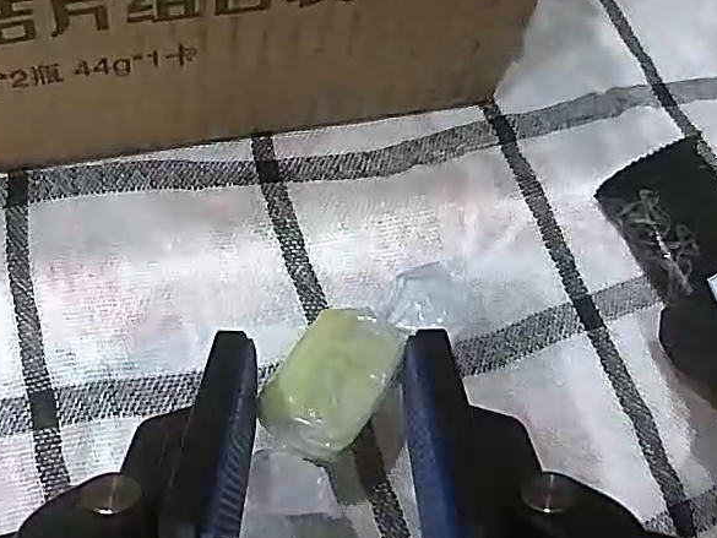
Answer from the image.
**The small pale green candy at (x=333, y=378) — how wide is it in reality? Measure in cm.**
My estimate is 1.7 cm.

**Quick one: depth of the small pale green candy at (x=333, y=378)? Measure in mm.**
Roughly 119 mm.

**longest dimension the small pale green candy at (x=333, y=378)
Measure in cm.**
It comes to about 2.6 cm.

